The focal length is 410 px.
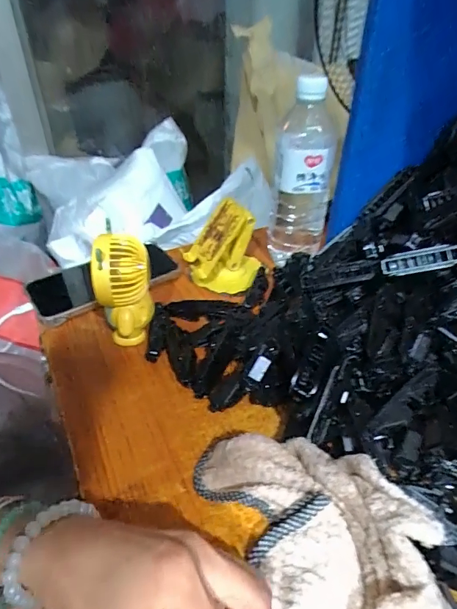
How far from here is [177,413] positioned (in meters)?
0.35

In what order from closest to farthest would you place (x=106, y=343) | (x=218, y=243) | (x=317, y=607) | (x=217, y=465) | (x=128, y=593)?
(x=128, y=593) → (x=317, y=607) → (x=217, y=465) → (x=106, y=343) → (x=218, y=243)

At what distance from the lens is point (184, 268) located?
20.23 inches

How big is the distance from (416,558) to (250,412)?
0.535ft

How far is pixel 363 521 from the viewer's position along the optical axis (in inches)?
10.24

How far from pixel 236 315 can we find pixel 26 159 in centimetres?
93.9

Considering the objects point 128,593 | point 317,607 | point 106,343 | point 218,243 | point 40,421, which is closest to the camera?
point 128,593

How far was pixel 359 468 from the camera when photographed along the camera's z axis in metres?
0.27

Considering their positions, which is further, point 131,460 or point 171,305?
point 171,305

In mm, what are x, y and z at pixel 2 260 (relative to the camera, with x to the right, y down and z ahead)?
(-573, -113, 1048)

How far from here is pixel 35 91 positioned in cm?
100.2

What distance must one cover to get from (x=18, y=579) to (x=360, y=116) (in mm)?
452

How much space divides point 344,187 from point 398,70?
120mm

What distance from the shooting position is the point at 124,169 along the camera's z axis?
940mm

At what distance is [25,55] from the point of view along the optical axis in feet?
3.07

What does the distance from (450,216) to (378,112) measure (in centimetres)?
13.3

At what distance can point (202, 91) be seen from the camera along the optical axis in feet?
5.90

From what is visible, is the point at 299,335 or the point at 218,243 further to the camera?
the point at 218,243

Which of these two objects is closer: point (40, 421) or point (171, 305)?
point (171, 305)

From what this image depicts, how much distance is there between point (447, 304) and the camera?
329 mm

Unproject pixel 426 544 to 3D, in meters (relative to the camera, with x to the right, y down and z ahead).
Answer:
(0.110, 0.133, 0.229)

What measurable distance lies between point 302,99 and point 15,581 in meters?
0.47

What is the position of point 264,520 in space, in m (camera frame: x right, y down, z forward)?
(0.025, 0.148, 0.283)
